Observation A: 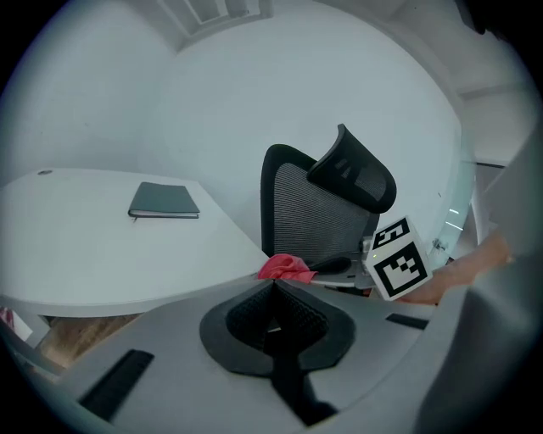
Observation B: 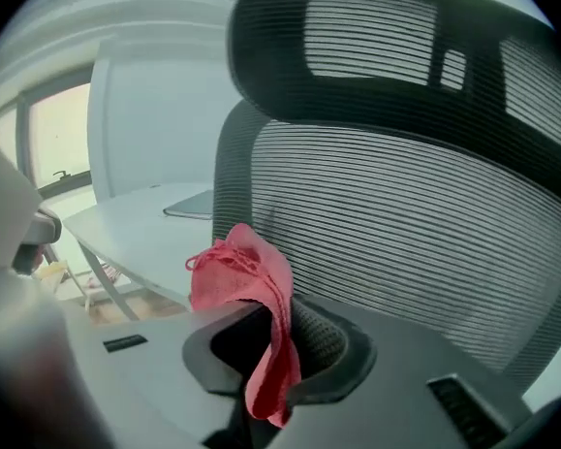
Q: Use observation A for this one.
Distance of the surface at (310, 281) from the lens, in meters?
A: approximately 0.188 metres
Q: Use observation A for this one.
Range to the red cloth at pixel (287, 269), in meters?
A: approximately 0.193 metres
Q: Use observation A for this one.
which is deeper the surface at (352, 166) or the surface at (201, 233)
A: the surface at (352, 166)
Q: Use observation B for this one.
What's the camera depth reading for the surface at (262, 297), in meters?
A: approximately 0.098 metres
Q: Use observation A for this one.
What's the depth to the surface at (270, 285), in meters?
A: approximately 0.096 metres
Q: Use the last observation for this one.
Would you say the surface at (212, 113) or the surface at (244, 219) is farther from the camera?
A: the surface at (212, 113)
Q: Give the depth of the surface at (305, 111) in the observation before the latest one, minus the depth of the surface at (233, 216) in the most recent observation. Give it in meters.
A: 0.356 metres
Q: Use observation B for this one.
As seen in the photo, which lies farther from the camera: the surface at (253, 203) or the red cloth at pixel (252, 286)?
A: the surface at (253, 203)
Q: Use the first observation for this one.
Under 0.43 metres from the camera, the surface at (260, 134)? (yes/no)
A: no
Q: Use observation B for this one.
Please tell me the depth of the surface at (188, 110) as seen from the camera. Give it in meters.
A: approximately 0.690 metres
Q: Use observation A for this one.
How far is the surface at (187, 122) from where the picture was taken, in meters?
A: approximately 0.525 metres
